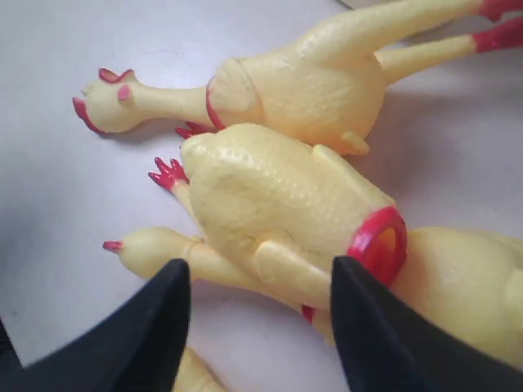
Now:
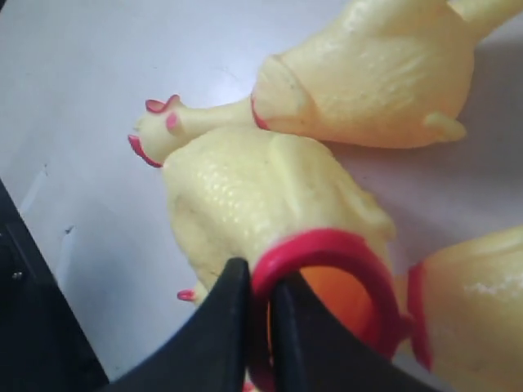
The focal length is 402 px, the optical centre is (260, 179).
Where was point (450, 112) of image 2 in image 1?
[360, 134]
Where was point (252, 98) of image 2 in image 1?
[208, 90]
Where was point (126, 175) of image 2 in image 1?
[59, 135]
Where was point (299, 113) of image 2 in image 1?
[248, 111]
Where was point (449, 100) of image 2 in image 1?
[362, 124]
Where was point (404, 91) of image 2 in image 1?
[332, 110]
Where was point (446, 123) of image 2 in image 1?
[356, 141]
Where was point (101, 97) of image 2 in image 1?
[42, 54]
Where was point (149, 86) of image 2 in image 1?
[98, 56]
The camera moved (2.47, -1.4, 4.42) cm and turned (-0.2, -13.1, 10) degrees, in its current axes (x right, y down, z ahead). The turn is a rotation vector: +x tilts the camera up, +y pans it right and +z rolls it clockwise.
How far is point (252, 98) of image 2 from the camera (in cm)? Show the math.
In image 1: (208, 90)
Lens distortion: small
Corrected for the turn = (208, 90) rotated by (0.2, 13.1, -10) degrees = (285, 92)
Shift in x = 285 - 252 = 33 px
Pixels from centre = 285 - 260 = 25 px
Depth = (focal length × move right - pixels from centre × move ahead) / shift = (402 × 2.47 - 25 × 4.42) / 33 = (992.94 - 110.5) / 33 = 882.44 / 33 = 26.7 cm
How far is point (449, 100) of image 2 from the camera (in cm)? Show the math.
In image 1: (362, 124)
Lens distortion: small
Corrected for the turn = (362, 124) rotated by (0.2, 13.1, -10) degrees = (455, 91)
Shift in y = 91 - 100 = -9 px, too small to triangulate
Depth by eye ≈ 20.3 cm
